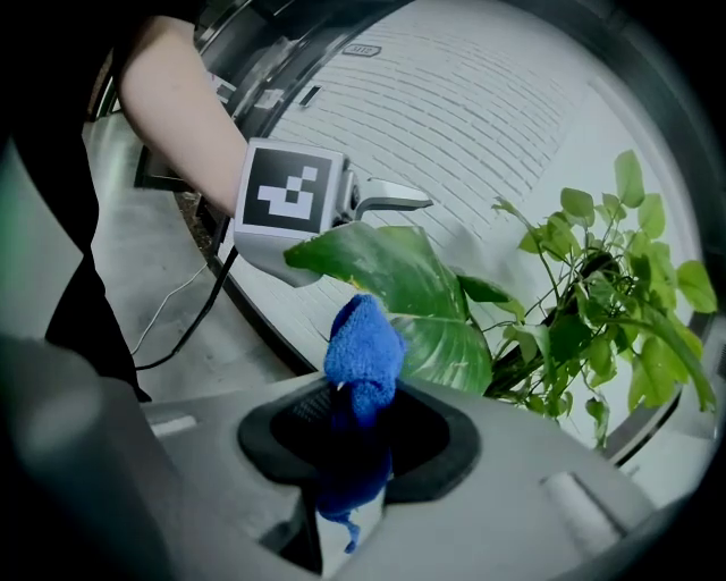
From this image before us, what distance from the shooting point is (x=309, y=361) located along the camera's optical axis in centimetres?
97.2

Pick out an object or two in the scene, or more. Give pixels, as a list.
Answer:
- cloth (363, 358)

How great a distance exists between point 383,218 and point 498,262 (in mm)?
496

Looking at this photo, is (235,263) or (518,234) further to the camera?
(235,263)

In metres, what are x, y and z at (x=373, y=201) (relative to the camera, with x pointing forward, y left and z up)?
(0.149, -0.010, 0.083)

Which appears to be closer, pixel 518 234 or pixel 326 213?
pixel 326 213

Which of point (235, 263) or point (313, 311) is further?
point (235, 263)

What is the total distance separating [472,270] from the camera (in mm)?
602

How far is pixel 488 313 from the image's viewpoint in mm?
603

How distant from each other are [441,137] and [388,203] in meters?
0.727

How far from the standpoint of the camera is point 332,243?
0.308 feet

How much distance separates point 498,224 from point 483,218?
0.208 feet

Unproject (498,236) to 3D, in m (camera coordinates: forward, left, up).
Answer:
(0.544, -0.521, 0.206)

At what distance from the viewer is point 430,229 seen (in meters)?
0.631

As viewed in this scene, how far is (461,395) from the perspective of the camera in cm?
6.9

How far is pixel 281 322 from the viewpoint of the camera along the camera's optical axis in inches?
39.40

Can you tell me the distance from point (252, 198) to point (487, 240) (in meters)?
0.738

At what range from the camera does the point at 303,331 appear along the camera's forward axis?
3.113 ft
